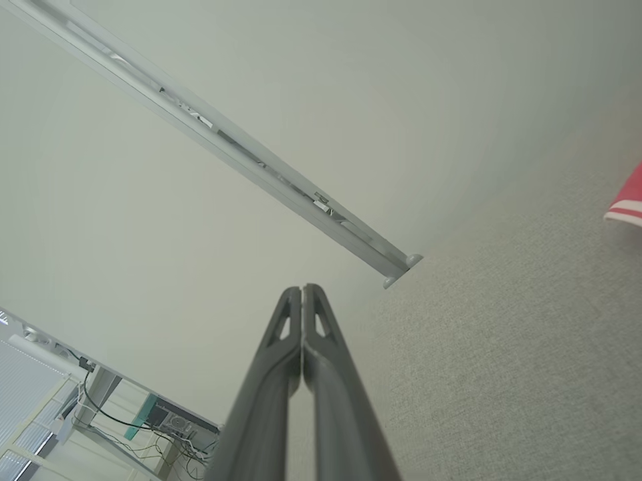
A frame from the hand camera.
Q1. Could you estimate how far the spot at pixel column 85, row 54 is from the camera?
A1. Roughly 62.3cm

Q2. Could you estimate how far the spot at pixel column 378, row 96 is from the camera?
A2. Roughly 61.9cm

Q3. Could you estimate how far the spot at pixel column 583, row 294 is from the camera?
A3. Roughly 22.2cm

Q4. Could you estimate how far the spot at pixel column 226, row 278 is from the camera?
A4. Roughly 87.5cm

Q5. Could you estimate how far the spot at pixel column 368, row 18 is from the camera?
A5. Roughly 56.4cm

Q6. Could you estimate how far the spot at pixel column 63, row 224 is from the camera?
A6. Roughly 84.9cm

